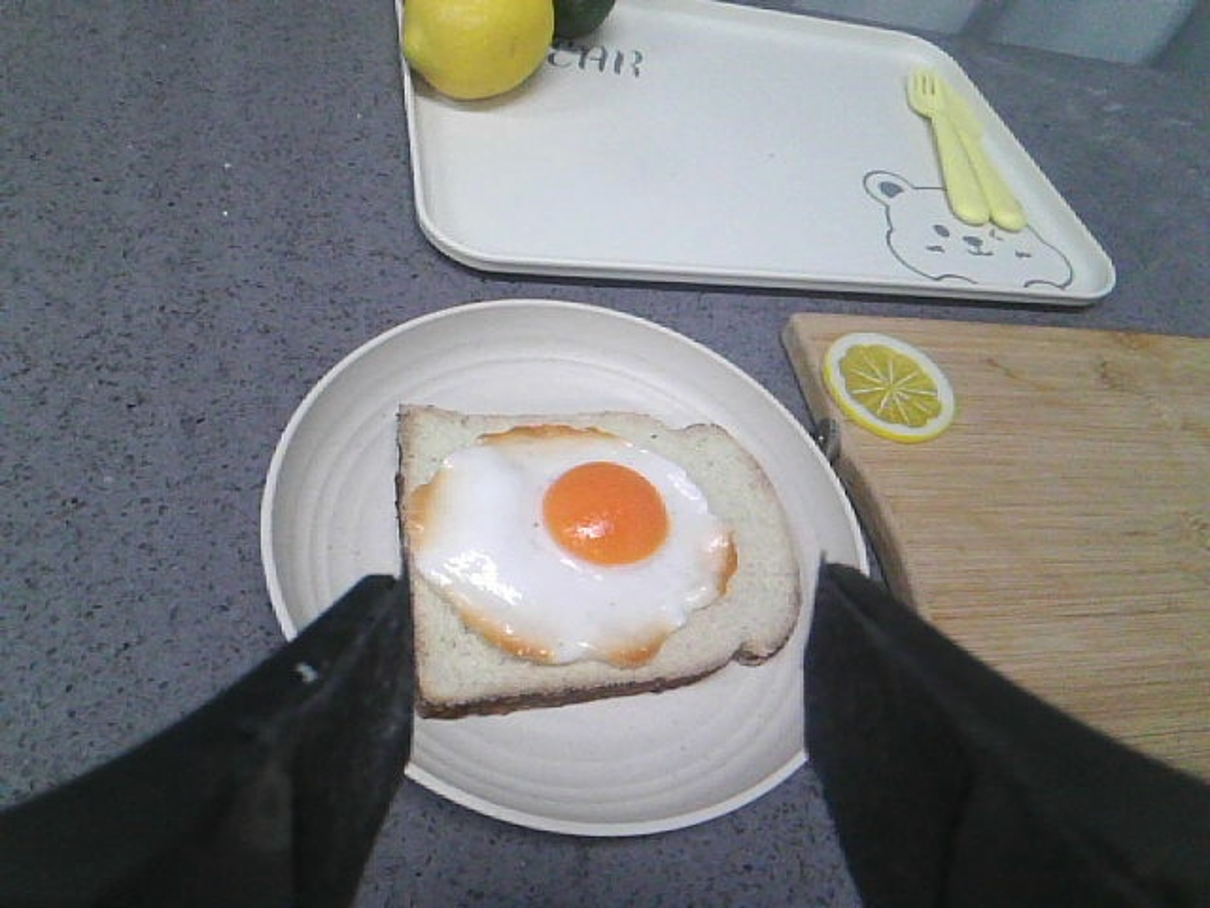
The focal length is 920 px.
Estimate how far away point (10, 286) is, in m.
0.34
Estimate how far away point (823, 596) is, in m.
0.11
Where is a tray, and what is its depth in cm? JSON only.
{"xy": [725, 142], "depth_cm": 52.1}
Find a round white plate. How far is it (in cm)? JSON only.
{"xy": [653, 761], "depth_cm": 27.8}
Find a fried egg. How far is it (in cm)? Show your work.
Position in the image: (573, 547)
Opposite edges: (476, 441), (663, 641)
Apparent span = √((663 - 476)² + (641 - 441)²) = 274 px
Actual span ≈ 9.0 cm
Depth = focal length × actual span / apparent span = 920 × 9.0 / 274 = 30.2 cm
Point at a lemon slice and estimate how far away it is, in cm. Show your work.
Position in the image: (883, 383)
Opposite edges: (826, 352), (950, 421)
Apparent span = √((950 - 826)² + (421 - 352)²) = 142 px
Actual span ≈ 5.8 cm
Depth = focal length × actual span / apparent span = 920 × 5.8 / 142 = 37.6 cm
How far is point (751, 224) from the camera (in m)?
0.47
